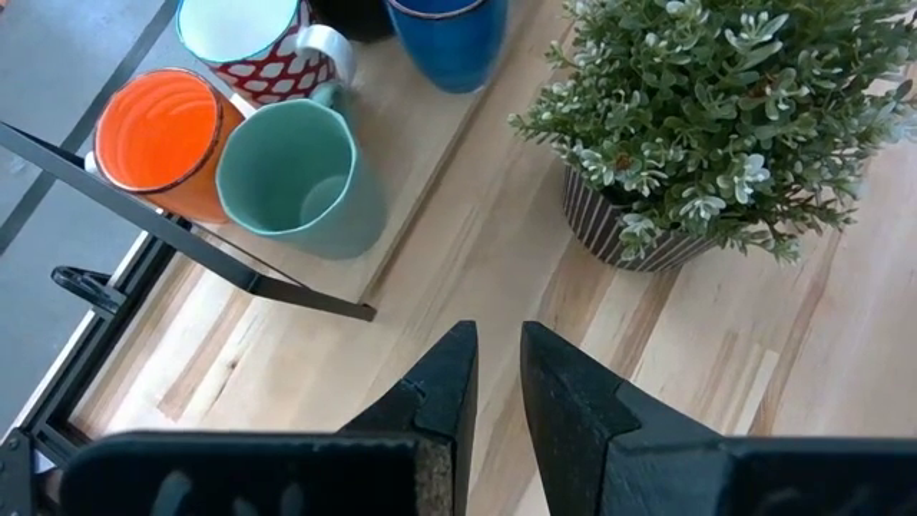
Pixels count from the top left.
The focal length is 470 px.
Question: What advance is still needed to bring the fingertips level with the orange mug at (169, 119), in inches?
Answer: 8.8 inches

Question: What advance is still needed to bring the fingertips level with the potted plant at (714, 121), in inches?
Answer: 4.3 inches

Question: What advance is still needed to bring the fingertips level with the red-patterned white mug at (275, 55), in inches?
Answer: 8.8 inches

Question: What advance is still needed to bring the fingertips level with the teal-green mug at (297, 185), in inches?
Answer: 9.8 inches

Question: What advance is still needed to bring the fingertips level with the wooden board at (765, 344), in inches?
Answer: 8.3 inches

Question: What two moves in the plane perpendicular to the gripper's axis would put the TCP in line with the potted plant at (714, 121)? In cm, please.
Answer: 9.7 centimetres right, 4.5 centimetres up

